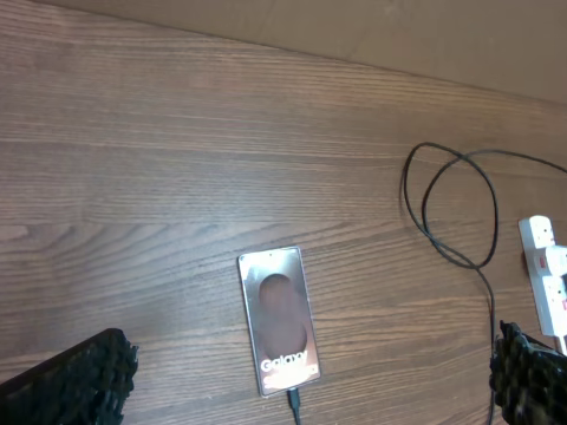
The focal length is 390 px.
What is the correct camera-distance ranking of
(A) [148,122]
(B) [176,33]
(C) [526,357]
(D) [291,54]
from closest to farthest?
(C) [526,357] < (A) [148,122] < (B) [176,33] < (D) [291,54]

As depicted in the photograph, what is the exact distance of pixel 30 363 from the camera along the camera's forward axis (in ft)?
1.232

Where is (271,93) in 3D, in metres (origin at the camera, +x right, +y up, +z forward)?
(-0.016, 0.163, 0.531)

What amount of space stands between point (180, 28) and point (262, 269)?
0.324 m

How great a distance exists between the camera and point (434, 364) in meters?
0.532

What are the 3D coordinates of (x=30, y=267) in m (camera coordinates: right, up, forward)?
(-0.244, -0.053, 0.392)

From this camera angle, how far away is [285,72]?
1.794 ft

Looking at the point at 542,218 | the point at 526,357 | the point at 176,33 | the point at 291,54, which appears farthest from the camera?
the point at 542,218

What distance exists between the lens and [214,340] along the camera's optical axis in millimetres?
436

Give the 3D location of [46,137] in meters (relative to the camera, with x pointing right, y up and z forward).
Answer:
(-0.246, 0.078, 0.422)

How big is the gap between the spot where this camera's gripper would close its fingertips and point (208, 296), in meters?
0.366

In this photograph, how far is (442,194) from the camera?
605 millimetres

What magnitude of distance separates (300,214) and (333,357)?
18.7cm

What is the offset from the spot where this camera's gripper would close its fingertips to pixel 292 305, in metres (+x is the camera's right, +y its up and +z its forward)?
(0.004, -0.079, 0.372)

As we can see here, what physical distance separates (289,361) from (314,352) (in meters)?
0.033

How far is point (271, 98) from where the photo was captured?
0.529 meters

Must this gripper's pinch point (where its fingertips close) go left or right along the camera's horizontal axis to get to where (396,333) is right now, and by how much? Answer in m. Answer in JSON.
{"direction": "right", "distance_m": 0.149}

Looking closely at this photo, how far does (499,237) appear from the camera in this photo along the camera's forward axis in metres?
0.633

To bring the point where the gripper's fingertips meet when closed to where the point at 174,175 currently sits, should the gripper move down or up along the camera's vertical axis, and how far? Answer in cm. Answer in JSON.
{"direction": "up", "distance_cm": 7.7}

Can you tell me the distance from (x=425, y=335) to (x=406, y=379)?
6.7 cm

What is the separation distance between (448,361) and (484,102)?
478 millimetres

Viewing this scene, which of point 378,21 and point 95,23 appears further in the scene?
point 378,21

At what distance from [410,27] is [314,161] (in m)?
0.233

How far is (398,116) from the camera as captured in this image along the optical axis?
607mm

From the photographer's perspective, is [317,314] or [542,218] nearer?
[317,314]

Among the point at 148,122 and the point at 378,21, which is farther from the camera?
the point at 378,21

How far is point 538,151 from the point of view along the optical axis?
72.6 cm
